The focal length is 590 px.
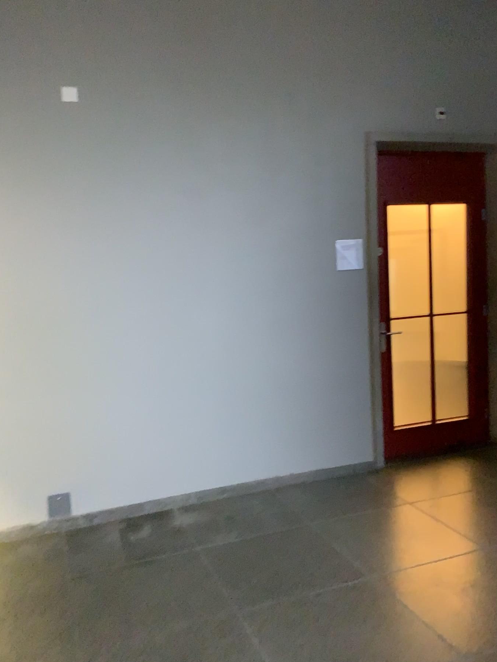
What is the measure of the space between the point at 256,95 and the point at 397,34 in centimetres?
122

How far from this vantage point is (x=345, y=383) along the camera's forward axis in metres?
4.29

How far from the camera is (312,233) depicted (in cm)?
411

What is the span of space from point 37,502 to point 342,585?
6.33 feet

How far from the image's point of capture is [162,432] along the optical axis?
12.6ft

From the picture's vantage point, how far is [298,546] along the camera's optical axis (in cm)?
319

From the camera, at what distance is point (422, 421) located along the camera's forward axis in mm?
4795

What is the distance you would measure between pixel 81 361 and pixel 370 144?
2509 millimetres

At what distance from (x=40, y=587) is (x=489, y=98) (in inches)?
177

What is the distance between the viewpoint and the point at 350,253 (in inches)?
166

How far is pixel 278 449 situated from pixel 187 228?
1.66 metres

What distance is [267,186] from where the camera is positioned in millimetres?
3970

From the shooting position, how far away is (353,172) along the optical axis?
4.18 m

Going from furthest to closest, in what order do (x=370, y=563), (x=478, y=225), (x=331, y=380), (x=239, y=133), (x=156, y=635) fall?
(x=478, y=225) → (x=331, y=380) → (x=239, y=133) → (x=370, y=563) → (x=156, y=635)

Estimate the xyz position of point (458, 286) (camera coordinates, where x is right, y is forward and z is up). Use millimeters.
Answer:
(1712, 4757, 364)

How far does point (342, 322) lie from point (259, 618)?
88.0 inches

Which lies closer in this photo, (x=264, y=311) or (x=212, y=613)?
(x=212, y=613)

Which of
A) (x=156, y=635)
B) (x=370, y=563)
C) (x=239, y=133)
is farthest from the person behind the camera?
(x=239, y=133)

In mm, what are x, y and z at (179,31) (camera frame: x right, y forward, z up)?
(-439, 3690, 1891)

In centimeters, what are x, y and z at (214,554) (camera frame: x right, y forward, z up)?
(-18, 315, -120)

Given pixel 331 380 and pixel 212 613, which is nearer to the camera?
pixel 212 613

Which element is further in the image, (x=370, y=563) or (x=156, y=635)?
(x=370, y=563)

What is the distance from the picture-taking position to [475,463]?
14.3 feet
